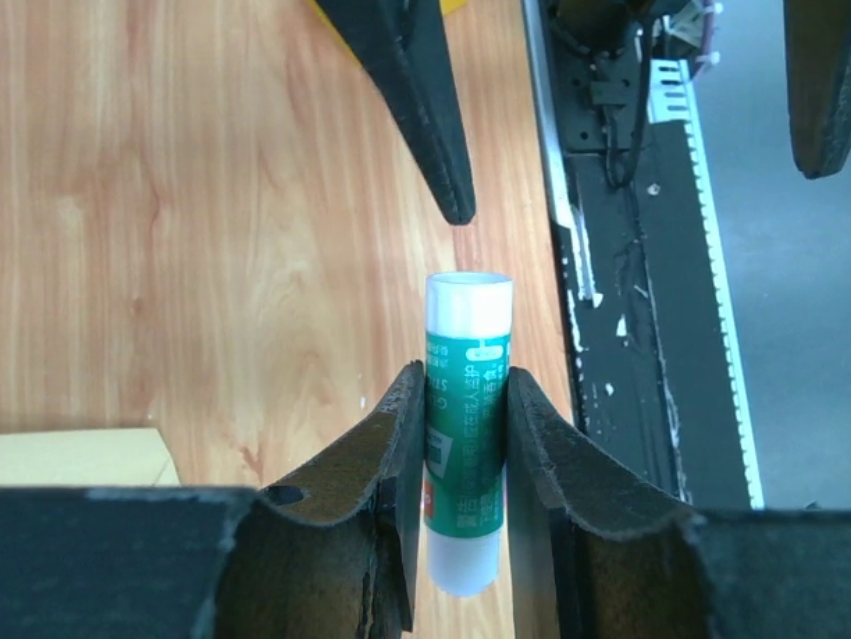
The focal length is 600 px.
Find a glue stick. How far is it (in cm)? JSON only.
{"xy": [469, 297], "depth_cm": 12.7}
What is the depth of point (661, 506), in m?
0.07
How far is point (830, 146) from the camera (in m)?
0.12
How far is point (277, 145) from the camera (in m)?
0.38
